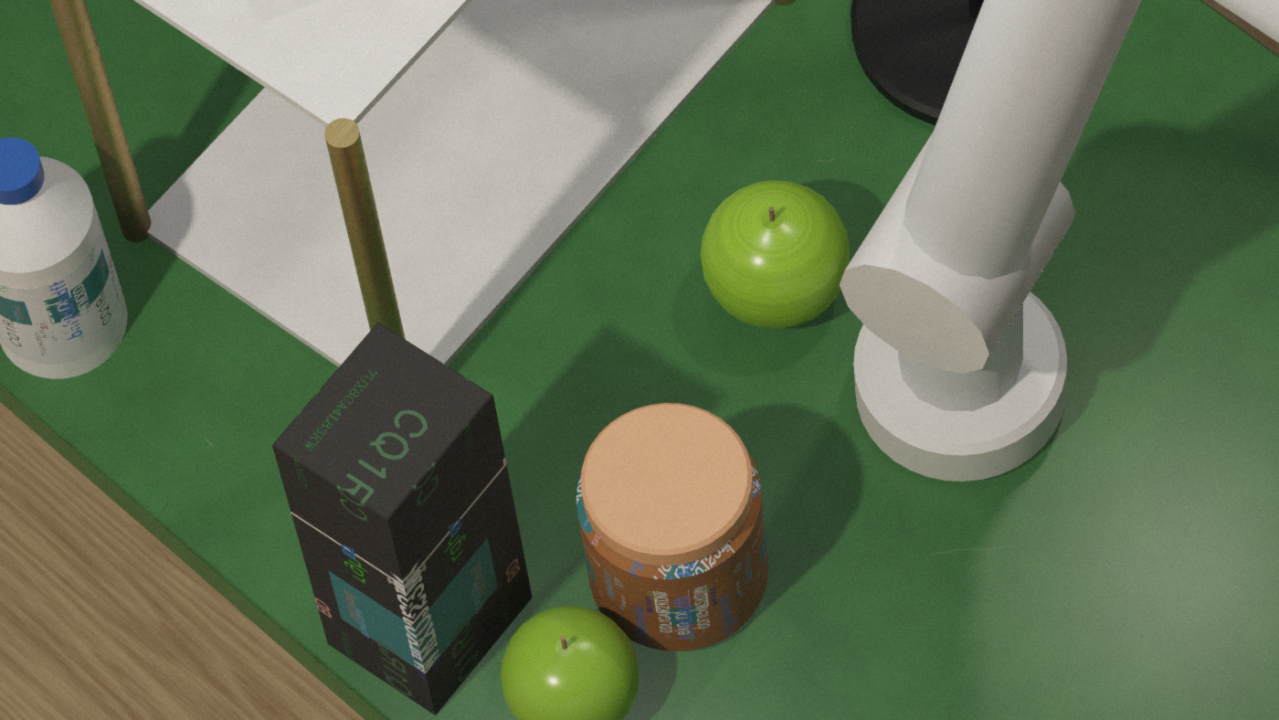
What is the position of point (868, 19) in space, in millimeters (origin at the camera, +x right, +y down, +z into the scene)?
(117, -174, 2528)

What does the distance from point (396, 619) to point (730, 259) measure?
261mm

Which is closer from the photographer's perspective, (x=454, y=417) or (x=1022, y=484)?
(x=454, y=417)

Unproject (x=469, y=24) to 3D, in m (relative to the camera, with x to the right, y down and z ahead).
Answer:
(-0.088, -0.173, 2.553)

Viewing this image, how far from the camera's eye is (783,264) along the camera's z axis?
240.6 cm

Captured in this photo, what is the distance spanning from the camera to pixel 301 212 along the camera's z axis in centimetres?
250.5

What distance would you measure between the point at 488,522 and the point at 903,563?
222 mm

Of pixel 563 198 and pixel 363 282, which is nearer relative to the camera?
pixel 363 282

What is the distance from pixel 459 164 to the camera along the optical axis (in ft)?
8.24

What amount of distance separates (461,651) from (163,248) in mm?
293

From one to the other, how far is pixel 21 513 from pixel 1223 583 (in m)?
1.16

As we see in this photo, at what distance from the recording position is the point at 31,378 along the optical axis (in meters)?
2.48

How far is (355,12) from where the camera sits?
2.25 m

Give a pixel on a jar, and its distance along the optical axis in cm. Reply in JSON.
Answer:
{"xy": [672, 527], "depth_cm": 229.4}

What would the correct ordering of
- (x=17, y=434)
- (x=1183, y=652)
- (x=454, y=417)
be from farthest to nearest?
(x=17, y=434) → (x=1183, y=652) → (x=454, y=417)

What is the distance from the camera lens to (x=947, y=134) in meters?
2.18

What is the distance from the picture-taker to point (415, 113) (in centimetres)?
252.9

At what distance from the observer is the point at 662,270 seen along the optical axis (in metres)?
2.48
